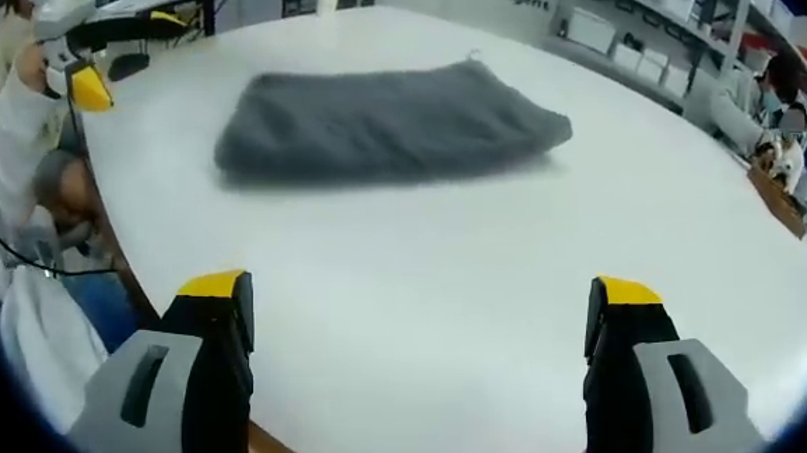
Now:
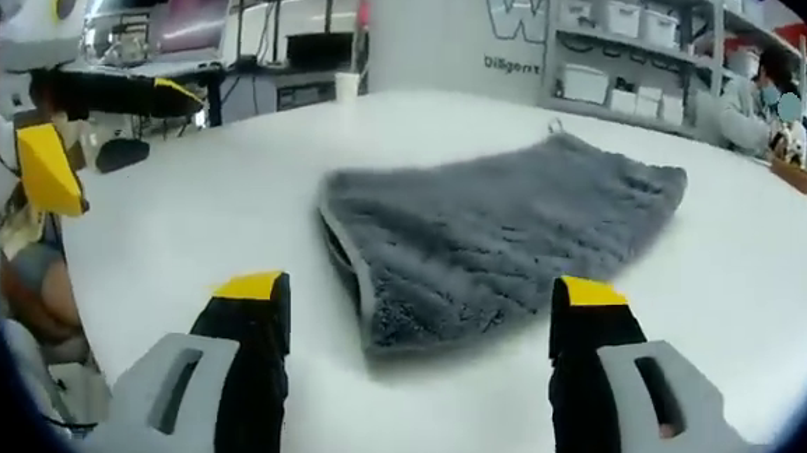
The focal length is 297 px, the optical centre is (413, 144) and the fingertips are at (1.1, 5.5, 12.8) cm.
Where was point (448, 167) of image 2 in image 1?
[349, 76]
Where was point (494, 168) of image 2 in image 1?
[390, 82]
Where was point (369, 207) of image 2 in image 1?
[265, 101]
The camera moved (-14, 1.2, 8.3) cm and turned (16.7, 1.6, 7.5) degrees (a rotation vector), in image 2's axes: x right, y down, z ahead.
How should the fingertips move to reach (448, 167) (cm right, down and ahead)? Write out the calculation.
Same point in image 1: (349, 76)
Lens distortion: small
Without the rotation = (349, 76) rotated by (-16.7, -1.6, -7.5) degrees = (339, 173)
Disparity in x = 339 - 448 = -109 px
Pixels from centre = 339 - 413 = -74 px
Depth = (focal length · move right - pixels from centre · move ahead) / disparity = (297 · (-14) - (-74) · 8.3) / (-109) = (-4158 - (-614.2)) / (-109) = -3543.8 / (-109) = 32.5 cm
Right of the camera = (x - centre x) · depth / focal length = (448 - 413) · 32.5 / 297 = 3.8 cm
Down from the camera = (y - centre y) · depth / focal length = (167 - 144) · 32.5 / 297 = 2.5 cm
From the fingertips = (right, down, depth) - fingertips = (3.8, 2.5, 32.5) - (1.1, 5.5, 12.8) = (2.7, -3.0, 19.7) cm
Between the fingers? no
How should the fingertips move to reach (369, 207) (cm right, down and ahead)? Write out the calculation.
Same point in image 1: (265, 101)
Lens distortion: too large to triangulate
Depth by eye ≈ 20.7 cm
Right of the camera = (x - centre x) · depth / focal length = (369 - 413) · 20.7 / 297 = -3.1 cm
Down from the camera = (y - centre y) · depth / focal length = (207 - 144) · 20.7 / 297 = 4.4 cm
From the fingertips = (right, down, depth) - fingertips = (-3.1, 4.4, 20.7) - (1.1, 5.5, 12.8) = (-4.2, -1.1, 7.9) cm
Between the fingers? no
